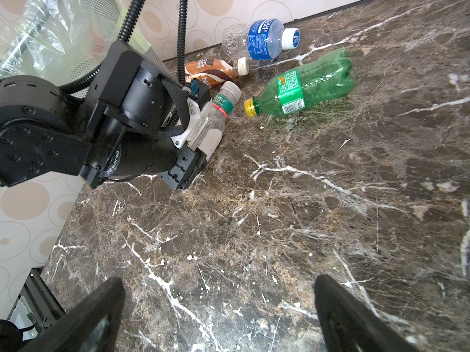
Q: Toward the brown coffee bottle seen at column 212, row 67: does the green bottle seen at column 309, row 82 go closer to the camera or farther from the camera?
[A] farther
[B] closer
A: [A] farther
Q: Someone wants to drag the brown coffee bottle seen at column 212, row 67 to the green bottle seen at column 309, row 82. Do they drag it right or left in the picture?
[A] right
[B] left
A: [A] right
Q: Tell me if the fingertips are on the left or right side of the blue-labelled bottle seen at column 264, row 39 as seen in the image.
[A] left
[B] right
A: [A] left
Q: Can you tell me whether moving the gripper 82 cm forward would bring its fingertips beyond the blue-labelled bottle seen at column 264, row 39?
[A] Yes
[B] No
A: [A] Yes
Q: To widen the gap from the green bottle seen at column 309, row 82, which vertical direction should the gripper move in the picture?
[A] down
[B] up
A: [A] down
